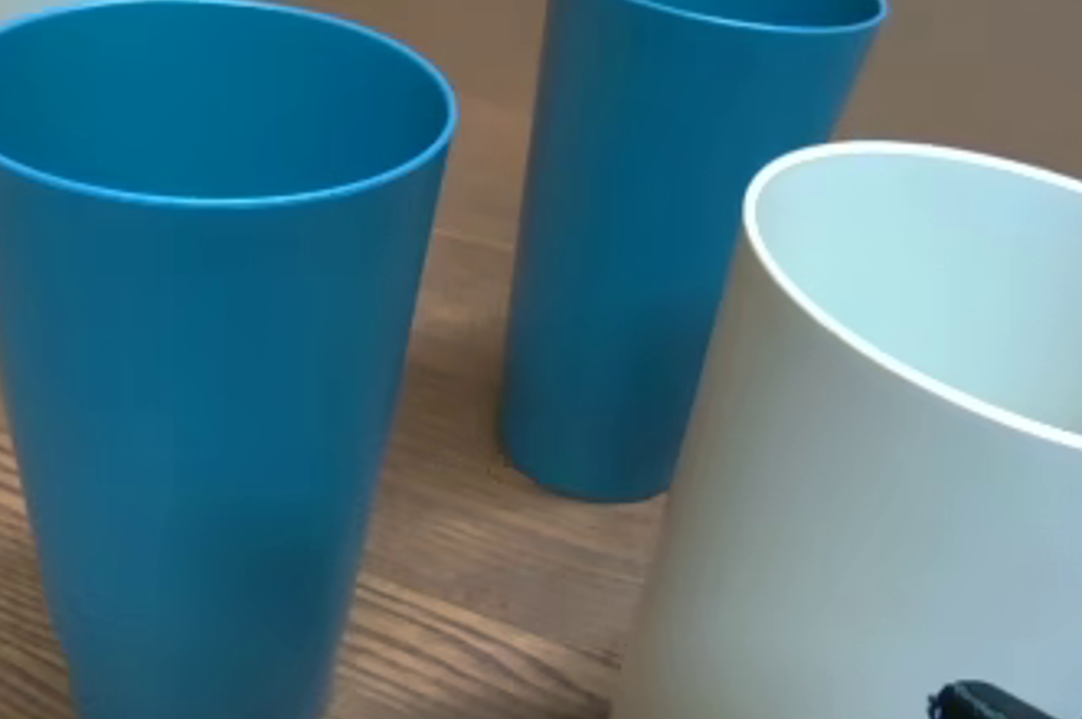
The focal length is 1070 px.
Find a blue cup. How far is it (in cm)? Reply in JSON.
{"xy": [201, 138], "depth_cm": 23.6}
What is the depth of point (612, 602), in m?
0.320
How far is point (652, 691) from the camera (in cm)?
21.1
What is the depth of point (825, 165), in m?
0.195
